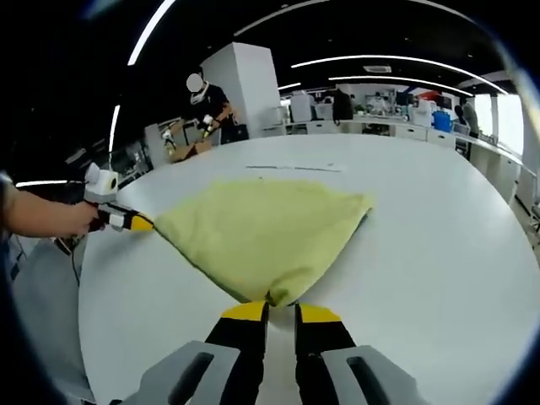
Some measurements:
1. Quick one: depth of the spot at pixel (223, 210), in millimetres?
approx. 276 millimetres
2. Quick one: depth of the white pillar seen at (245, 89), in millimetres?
approx. 2279 millimetres
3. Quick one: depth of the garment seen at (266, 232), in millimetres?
approx. 207 millimetres
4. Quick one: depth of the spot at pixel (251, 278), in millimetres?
approx. 149 millimetres
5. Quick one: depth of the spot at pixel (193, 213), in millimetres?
approx. 291 millimetres
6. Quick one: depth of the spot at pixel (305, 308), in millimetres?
approx. 94 millimetres
